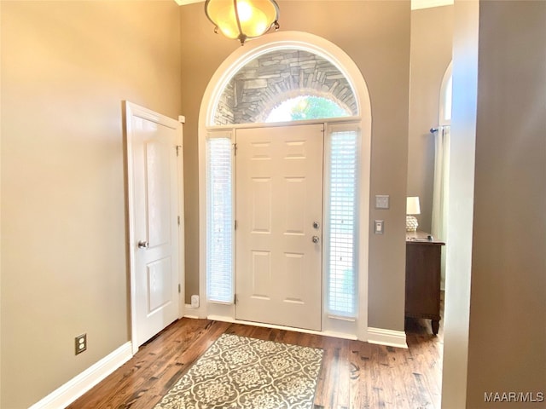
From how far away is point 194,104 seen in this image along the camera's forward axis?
294cm

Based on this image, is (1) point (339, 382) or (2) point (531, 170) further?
(1) point (339, 382)

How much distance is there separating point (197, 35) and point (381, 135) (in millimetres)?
2216

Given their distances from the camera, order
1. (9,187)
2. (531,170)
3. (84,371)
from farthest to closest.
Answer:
(84,371)
(9,187)
(531,170)

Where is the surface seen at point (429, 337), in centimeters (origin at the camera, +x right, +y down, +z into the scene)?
(155, 132, 263)

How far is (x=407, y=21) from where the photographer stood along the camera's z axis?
2.38 meters

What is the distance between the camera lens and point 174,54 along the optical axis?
2.85m

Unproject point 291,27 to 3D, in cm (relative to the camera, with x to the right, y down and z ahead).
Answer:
(18, -175, 263)

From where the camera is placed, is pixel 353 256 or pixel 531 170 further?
pixel 353 256

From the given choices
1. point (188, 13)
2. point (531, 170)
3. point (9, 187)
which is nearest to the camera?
point (531, 170)

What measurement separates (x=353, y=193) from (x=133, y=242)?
205 centimetres

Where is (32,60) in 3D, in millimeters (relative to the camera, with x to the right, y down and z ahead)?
(-1413, -846, 1568)

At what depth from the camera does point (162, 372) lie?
2.09 metres

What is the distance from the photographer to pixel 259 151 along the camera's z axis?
9.07 feet

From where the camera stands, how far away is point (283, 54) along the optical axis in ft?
9.23

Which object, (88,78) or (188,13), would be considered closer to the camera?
(88,78)

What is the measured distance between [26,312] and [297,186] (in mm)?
2183

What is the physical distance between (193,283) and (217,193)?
106 cm

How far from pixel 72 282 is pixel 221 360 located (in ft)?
4.23

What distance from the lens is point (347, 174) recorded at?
2.56 meters

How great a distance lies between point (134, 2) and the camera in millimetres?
2311

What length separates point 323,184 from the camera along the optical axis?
8.53 feet

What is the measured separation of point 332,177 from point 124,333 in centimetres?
231
